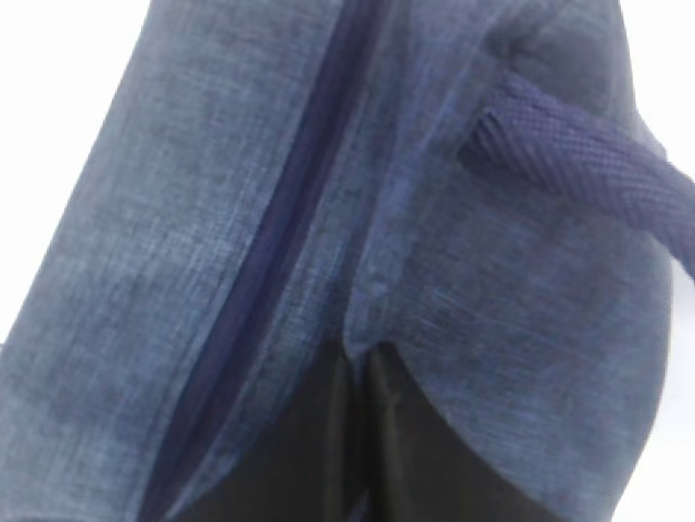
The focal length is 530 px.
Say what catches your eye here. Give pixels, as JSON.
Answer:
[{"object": "strap handle", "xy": [592, 174]}, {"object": "zipper", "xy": [288, 238]}]

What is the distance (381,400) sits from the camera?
0.300 ft

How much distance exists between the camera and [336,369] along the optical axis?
102 mm

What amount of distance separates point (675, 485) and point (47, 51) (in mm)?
355

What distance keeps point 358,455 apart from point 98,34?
0.932 feet

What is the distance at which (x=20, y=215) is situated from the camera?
0.31 m

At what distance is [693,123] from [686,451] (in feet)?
0.42

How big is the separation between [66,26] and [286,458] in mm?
300

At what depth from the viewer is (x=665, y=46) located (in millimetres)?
230

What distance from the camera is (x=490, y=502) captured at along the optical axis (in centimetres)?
6.4

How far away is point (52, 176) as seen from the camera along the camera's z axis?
1.014ft

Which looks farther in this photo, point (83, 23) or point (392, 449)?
point (83, 23)

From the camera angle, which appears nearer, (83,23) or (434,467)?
(434,467)

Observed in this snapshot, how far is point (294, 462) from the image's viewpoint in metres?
0.07

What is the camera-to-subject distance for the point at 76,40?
0.29m

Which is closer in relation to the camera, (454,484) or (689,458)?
(454,484)

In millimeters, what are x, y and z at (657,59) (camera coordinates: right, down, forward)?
(132, -78, 229)

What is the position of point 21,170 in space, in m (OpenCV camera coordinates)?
(-0.185, -0.041, 0.305)
